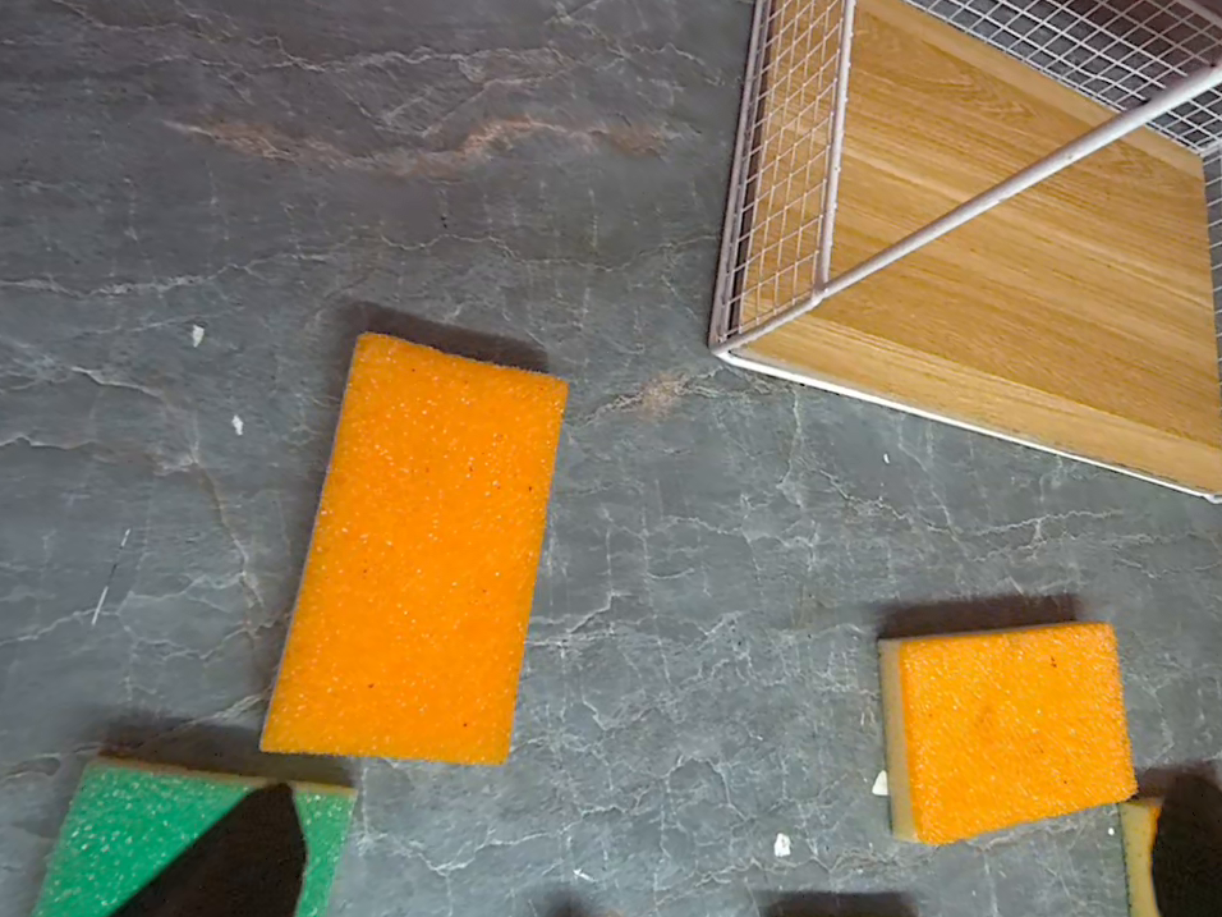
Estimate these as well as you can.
The horizontal direction the orange sponge seen at (399, 670) must move in the image to reach the light green sponge seen at (143, 808) is left.
The light green sponge seen at (143, 808) is the target; the vertical direction the orange sponge seen at (399, 670) needs to travel in the image is down.
